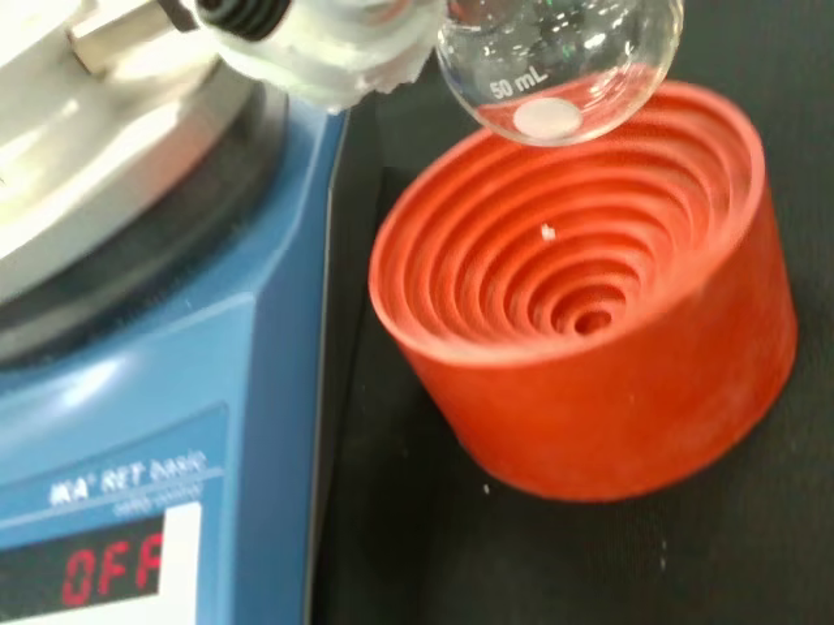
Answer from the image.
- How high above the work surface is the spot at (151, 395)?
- Its height is 2.3 in.
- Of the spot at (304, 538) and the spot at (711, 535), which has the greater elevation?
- The spot at (304, 538) is higher.
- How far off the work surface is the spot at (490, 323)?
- It's 1.0 in up.
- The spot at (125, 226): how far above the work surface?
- It's 3.1 in up.
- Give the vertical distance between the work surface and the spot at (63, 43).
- Its height is 4.4 in.
